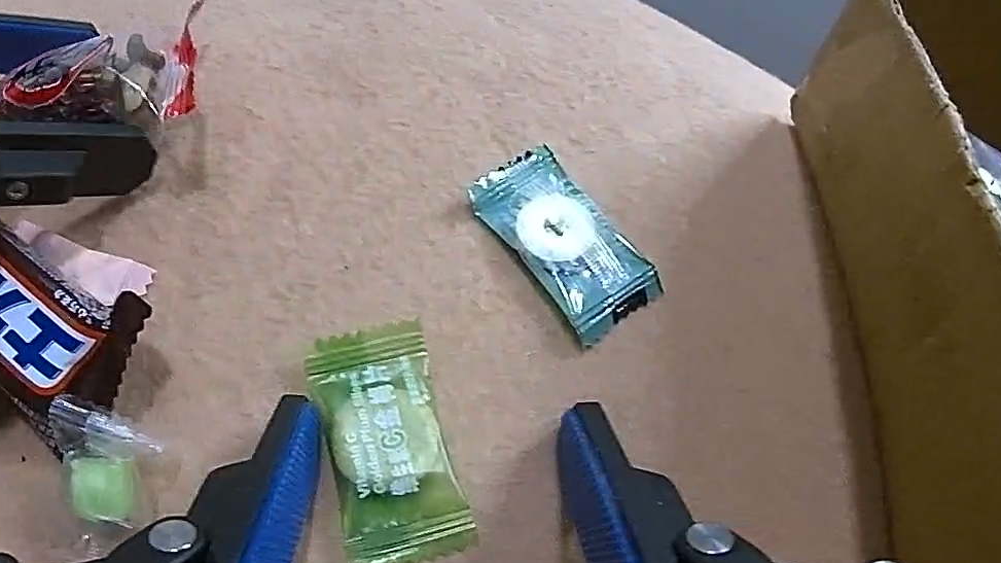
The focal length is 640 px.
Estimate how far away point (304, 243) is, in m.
0.144
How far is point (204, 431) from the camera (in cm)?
12.1
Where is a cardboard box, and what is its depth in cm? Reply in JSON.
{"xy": [934, 244], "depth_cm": 9.6}
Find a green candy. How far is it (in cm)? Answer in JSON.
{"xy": [394, 450], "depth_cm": 11.7}
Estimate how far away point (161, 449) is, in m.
0.115
